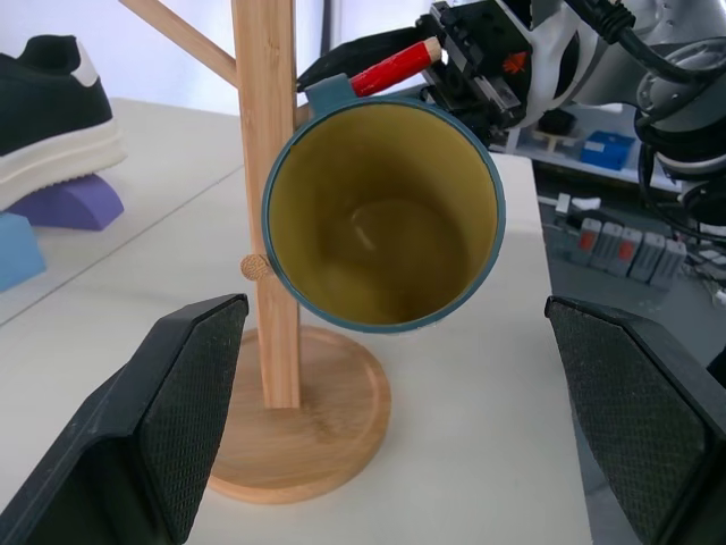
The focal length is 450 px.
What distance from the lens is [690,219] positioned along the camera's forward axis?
346 millimetres

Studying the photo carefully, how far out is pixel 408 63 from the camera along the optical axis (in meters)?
0.172

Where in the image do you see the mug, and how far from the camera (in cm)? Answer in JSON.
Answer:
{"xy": [385, 216], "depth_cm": 19.1}

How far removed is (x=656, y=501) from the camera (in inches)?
2.59

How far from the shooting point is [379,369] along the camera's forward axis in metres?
0.286

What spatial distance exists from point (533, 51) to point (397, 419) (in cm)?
21.6

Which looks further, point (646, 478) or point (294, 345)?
point (294, 345)

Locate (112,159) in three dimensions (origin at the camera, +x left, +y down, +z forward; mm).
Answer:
(241, -110, 428)

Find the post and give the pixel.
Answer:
(267, 170)

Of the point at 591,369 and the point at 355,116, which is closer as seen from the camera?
the point at 591,369

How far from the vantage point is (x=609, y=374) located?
78mm

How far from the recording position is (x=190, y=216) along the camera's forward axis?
464 mm

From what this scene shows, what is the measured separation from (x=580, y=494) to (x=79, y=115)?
0.475 meters

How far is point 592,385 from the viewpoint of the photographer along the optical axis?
83 millimetres

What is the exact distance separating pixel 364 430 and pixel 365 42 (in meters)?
0.205

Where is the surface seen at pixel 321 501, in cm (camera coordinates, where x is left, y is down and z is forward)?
(2.1, 11.5, 22.5)

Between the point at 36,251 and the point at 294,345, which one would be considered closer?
the point at 294,345

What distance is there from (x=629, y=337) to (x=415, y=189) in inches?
4.54

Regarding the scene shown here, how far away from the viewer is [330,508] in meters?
0.222
